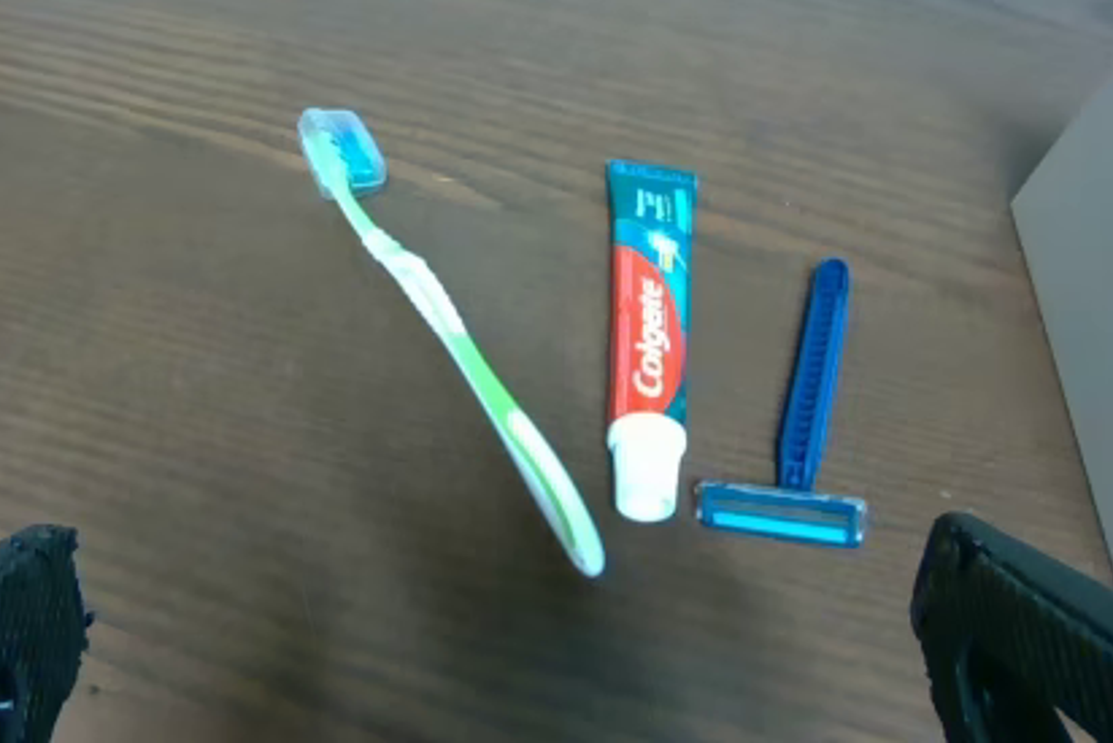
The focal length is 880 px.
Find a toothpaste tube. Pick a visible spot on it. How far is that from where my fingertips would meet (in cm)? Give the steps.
Where the fingertips would meet: at (473, 569), depth ≈ 9.5 cm
Toothpaste tube: at (652, 190), depth ≈ 31.8 cm
Ahead = object depth − fingertip depth = 31.8 − 9.5 = 22.3 cm
Right of the fingertips ≈ 6.3 cm
Down from the fingertips ≈ -5.8 cm
Distance = √(ahead² + right² + down²) = √(22.3² + 6.3² + (-5.8)²) = 23.9 cm
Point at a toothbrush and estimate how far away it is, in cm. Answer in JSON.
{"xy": [341, 149], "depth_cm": 31.8}
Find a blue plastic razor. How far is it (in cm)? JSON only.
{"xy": [784, 511], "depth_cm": 24.2}
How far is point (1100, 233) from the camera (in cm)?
28.6
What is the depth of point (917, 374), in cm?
28.8
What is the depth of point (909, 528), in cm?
25.0
